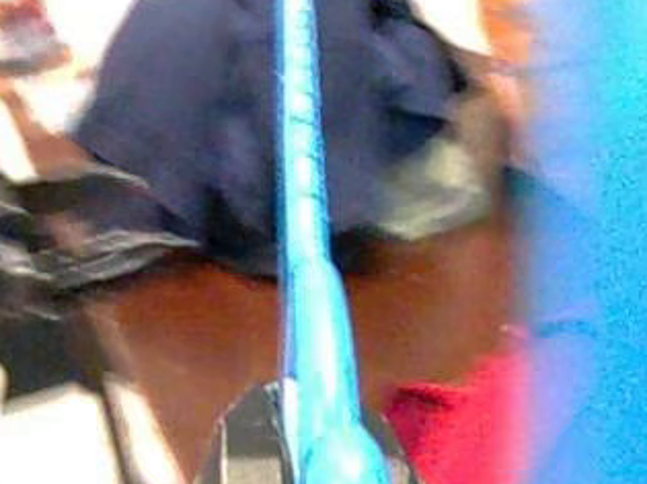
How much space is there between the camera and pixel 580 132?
0.046m

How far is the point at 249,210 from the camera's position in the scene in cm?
65.0

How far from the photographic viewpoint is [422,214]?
0.727m

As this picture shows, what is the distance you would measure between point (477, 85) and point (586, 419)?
75.6 centimetres

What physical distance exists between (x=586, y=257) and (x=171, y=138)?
2.142 feet

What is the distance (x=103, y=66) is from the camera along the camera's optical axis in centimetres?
76.2

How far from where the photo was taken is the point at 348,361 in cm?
9.3

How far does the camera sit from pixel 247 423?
84 millimetres

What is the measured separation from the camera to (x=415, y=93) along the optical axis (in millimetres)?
726

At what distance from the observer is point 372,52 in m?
0.722

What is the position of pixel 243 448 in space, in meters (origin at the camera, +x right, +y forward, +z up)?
(-0.008, 0.081, -0.020)

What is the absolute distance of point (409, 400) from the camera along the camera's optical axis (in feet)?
1.404

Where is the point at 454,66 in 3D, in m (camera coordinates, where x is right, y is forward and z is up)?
(0.122, 0.818, 0.165)

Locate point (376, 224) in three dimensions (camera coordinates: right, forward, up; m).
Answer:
(0.043, 0.707, 0.014)
